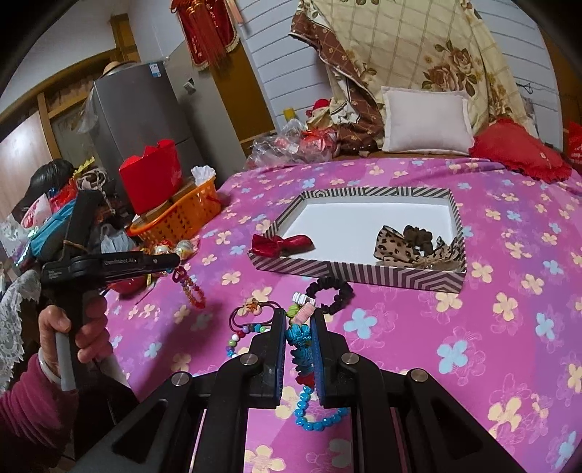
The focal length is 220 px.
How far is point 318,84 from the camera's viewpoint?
0.952 metres

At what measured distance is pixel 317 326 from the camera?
0.098 metres

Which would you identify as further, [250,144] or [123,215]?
[250,144]

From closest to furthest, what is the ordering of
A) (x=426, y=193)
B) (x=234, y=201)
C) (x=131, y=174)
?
(x=426, y=193)
(x=131, y=174)
(x=234, y=201)

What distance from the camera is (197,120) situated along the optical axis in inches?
58.47

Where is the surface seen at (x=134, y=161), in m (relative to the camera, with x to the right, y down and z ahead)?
(-0.428, -0.261, 0.452)

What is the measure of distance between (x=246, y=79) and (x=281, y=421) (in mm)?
1606

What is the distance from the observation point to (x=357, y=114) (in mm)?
838

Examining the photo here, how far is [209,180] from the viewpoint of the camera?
63.1cm

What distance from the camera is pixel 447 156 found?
0.638 metres

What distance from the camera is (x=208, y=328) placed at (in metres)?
0.316

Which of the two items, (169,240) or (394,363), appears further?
(169,240)

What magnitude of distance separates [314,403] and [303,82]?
138.5 cm

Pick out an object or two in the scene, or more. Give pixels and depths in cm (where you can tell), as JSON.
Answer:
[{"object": "brown scrunchie", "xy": [418, 233], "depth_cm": 29.6}, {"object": "white pillow", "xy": [426, 122], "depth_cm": 67.0}, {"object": "colourful bead bracelet", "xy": [302, 338]}, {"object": "striped tray", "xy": [357, 277], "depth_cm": 28.7}, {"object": "red bow", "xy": [280, 245], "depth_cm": 38.0}, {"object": "black scrunchie", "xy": [331, 293]}]

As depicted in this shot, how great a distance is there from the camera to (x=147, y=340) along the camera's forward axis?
334mm

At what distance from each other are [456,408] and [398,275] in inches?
8.79

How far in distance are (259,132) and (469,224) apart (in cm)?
139.0

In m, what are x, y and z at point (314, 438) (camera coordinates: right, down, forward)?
(0.020, 0.167, 0.159)
